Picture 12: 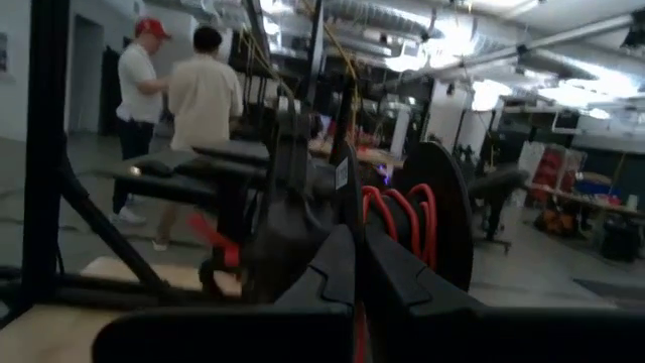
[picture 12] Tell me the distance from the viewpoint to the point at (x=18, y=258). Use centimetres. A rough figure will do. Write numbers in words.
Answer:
One hundred ninety centimetres.
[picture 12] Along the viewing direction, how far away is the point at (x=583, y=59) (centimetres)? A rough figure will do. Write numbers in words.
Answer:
Four hundred twelve centimetres.
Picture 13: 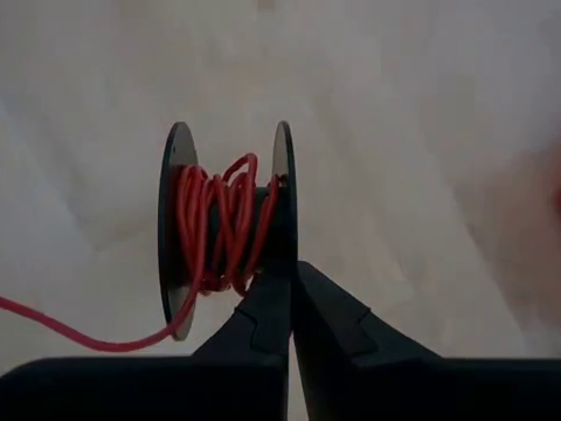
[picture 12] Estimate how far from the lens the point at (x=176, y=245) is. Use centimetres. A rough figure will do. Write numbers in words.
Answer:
Two hundred sixty-six centimetres.
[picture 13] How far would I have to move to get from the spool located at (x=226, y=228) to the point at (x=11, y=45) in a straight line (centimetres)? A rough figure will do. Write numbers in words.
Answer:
Fifteen centimetres.
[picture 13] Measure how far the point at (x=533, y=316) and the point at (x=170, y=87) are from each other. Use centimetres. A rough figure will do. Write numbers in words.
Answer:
Twenty-three centimetres.
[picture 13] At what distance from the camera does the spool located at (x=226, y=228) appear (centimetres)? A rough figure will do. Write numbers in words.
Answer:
Eleven centimetres.
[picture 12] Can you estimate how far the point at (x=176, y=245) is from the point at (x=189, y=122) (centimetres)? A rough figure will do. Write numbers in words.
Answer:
One hundred sixteen centimetres.
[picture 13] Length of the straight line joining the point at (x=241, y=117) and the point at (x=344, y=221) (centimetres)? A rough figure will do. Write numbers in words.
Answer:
Seven centimetres.
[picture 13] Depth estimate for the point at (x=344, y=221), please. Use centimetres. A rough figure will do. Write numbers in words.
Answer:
Twenty centimetres.
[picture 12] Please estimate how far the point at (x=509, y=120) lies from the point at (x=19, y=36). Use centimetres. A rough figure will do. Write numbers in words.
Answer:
Six hundred sixty-nine centimetres.
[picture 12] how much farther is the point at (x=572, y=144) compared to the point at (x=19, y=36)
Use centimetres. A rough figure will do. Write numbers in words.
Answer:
One hundred twelve centimetres.
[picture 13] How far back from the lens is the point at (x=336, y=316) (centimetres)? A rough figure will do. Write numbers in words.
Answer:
Seven centimetres.
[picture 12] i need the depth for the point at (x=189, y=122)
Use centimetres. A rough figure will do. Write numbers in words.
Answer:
Two hundred centimetres.
